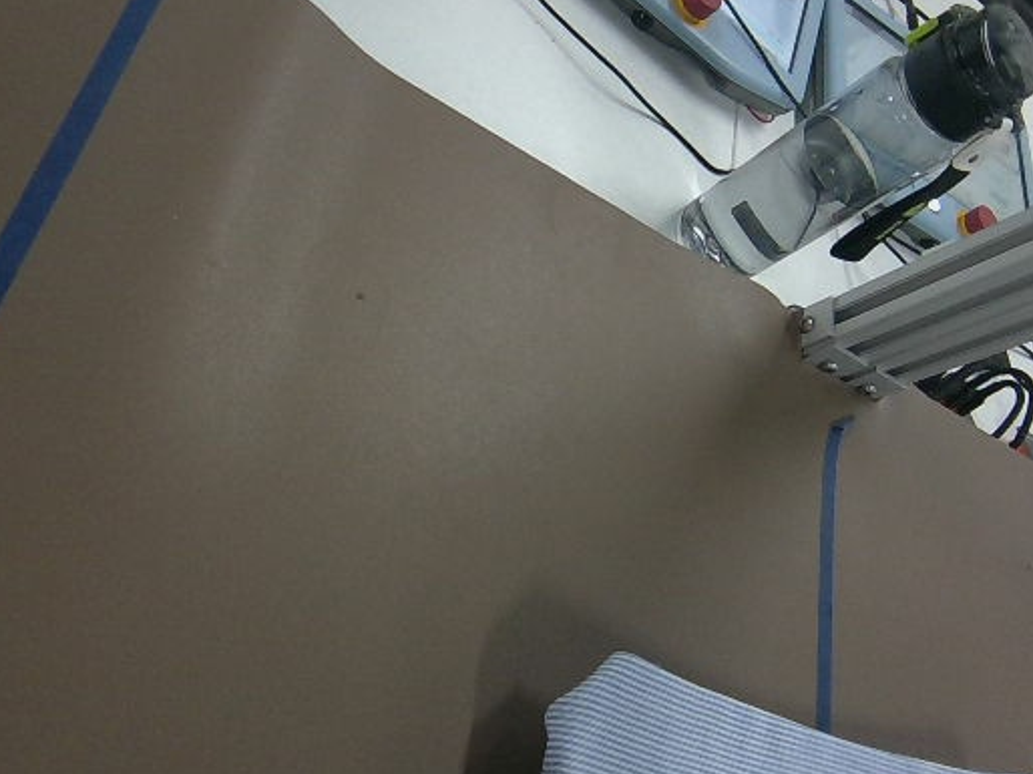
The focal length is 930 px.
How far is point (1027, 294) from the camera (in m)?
0.434
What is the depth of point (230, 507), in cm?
32.3
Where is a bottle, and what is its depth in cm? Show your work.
Location: (903, 121)
Edges: (831, 103), (896, 190)
Apparent size = sqrt((896 - 831)^2 + (190 - 103)^2) = 109 px
Real size ≈ 6.6 cm
Depth = focal length * real size / apparent size = 930 * 6.6 / 109 = 56.3 cm
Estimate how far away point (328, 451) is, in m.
0.350
